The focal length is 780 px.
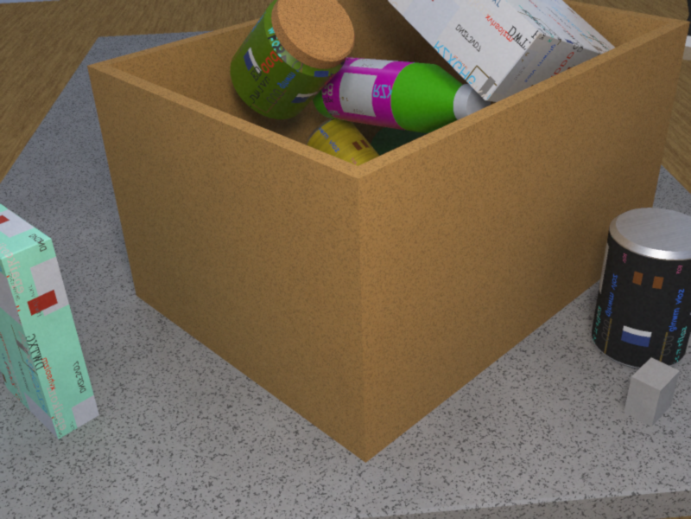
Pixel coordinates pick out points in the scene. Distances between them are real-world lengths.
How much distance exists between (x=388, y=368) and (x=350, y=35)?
0.909 feet

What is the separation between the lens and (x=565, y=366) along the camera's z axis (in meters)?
0.622

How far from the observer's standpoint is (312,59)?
1.975 feet

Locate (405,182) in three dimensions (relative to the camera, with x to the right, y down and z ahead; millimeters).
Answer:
(35, -46, 456)

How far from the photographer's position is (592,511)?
0.519 meters

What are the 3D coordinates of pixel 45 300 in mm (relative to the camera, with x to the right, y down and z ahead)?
(-202, 28, 521)

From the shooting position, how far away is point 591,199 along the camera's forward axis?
0.647 metres

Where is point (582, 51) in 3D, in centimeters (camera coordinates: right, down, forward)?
(18.4, -16.1, 60.2)

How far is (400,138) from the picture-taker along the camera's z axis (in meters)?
0.791

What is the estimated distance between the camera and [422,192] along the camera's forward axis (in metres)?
0.473

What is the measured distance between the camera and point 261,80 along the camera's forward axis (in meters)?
0.634

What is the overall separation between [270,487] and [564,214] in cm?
31.1

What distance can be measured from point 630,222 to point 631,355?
0.104 metres

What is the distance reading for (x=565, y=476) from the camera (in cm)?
52.6

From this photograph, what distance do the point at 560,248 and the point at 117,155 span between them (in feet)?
1.217

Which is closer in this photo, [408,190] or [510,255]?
[408,190]

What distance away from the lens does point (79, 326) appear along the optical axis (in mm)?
689

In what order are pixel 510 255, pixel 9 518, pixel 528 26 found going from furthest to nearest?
pixel 510 255 → pixel 528 26 → pixel 9 518

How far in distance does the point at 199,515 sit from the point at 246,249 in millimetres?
180

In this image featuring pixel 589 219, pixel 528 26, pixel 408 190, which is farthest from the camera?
pixel 589 219

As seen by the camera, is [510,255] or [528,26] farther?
[510,255]

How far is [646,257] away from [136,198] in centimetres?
40.1

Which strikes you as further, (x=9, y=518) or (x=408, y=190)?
(x=9, y=518)
